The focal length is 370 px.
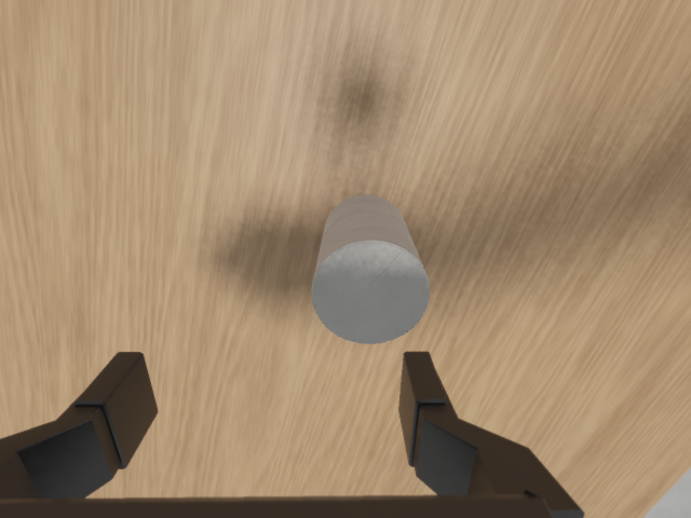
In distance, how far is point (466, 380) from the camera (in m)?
0.266

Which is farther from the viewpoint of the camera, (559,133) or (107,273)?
(107,273)

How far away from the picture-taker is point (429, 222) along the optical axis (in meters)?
0.219

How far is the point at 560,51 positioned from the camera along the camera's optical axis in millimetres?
182

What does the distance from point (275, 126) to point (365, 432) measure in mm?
230

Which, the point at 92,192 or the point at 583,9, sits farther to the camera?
the point at 92,192

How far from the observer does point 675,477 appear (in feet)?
0.990

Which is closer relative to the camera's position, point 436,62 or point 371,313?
point 371,313

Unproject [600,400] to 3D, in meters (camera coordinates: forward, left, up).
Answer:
(0.271, -0.186, -0.104)

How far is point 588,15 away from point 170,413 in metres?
0.359

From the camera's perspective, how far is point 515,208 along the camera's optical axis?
0.215 meters

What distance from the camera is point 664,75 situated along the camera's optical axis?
0.609 ft

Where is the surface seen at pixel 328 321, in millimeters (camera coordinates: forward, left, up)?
(159, 7, -27)

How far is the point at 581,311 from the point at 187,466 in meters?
0.323

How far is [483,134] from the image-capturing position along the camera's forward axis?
19.8 cm

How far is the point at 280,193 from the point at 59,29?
0.131 meters

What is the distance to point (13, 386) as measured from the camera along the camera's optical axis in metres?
0.276
